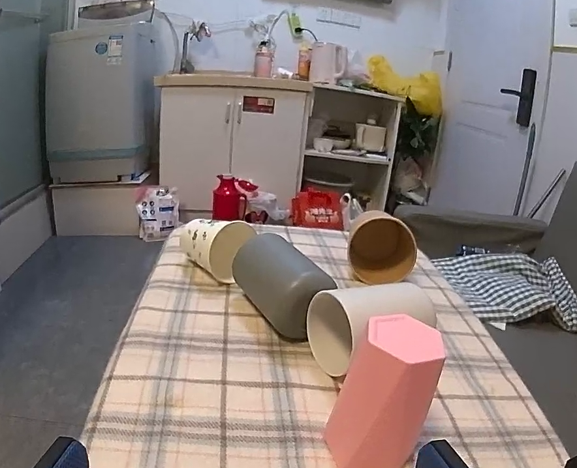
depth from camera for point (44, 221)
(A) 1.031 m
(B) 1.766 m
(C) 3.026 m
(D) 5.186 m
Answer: (B)
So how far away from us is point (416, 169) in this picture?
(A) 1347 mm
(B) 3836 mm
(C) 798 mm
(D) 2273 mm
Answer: (D)
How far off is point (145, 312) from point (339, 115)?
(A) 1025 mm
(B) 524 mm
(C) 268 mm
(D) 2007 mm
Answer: (D)
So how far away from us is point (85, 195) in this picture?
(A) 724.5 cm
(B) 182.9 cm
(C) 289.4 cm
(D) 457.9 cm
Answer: (B)
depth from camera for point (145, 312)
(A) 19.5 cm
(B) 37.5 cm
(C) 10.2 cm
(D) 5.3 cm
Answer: (B)
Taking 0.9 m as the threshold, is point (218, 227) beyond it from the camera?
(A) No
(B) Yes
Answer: (A)
